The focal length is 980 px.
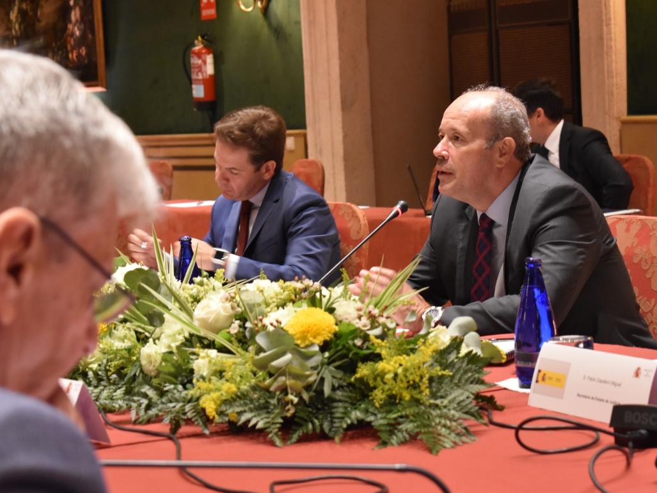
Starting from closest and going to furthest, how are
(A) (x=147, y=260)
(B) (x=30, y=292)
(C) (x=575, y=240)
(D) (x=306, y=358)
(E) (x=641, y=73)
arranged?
1. (B) (x=30, y=292)
2. (D) (x=306, y=358)
3. (C) (x=575, y=240)
4. (A) (x=147, y=260)
5. (E) (x=641, y=73)

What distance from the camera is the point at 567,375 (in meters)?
1.60

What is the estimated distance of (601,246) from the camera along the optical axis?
2550 millimetres

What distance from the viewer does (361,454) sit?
1.44 m

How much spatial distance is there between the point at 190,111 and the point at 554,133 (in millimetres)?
3932

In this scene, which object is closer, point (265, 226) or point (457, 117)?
point (457, 117)

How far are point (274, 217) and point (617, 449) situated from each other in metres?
2.16

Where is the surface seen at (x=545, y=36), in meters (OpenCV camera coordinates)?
(1.58, -1.52, 7.13)

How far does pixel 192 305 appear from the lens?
1917 mm

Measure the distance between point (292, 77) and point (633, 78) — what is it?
280cm

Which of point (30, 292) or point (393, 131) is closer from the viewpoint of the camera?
point (30, 292)

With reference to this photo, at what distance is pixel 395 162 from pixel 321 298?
617 centimetres

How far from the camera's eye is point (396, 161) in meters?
7.86

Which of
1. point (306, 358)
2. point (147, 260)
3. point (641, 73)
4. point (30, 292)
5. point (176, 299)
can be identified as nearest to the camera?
point (30, 292)

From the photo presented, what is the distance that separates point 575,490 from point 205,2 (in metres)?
7.47

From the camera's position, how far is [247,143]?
3464 millimetres

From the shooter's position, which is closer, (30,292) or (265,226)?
(30,292)

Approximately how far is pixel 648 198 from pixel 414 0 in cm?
315

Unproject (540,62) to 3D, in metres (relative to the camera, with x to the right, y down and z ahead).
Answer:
(1.55, -1.35, 7.18)

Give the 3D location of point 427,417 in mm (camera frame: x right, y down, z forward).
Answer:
(152, 260, 1502)

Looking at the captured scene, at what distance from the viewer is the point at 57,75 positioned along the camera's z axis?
69 centimetres

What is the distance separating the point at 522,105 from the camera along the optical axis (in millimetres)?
2838

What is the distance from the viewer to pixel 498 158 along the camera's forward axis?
276cm
